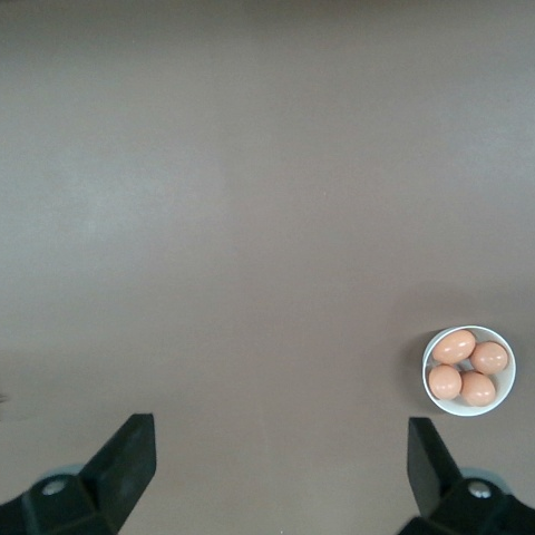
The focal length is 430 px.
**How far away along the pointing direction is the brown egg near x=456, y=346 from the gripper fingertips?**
36.8 cm

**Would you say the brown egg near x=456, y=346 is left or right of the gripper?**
right

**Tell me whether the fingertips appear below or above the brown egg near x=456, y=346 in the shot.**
below

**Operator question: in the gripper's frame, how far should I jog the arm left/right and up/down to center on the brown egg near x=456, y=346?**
19.3 cm right and 8.0 cm down

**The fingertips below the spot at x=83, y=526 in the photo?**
no

